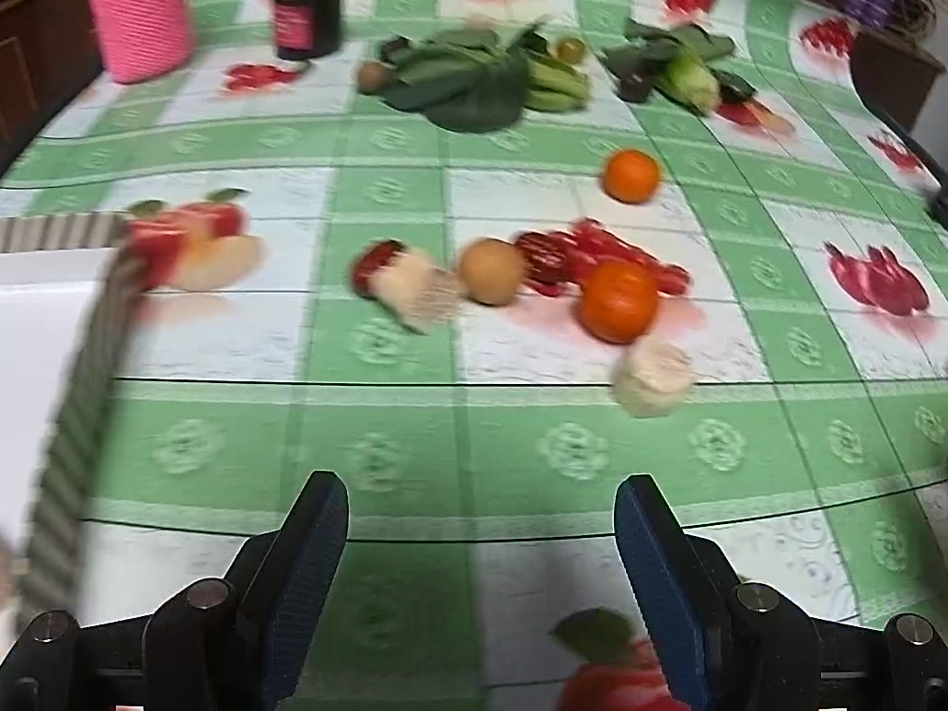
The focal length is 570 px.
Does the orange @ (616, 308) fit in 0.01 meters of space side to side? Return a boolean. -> false
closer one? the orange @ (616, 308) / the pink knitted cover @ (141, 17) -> the orange
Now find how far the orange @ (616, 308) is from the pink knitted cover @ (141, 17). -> approx. 0.396 meters
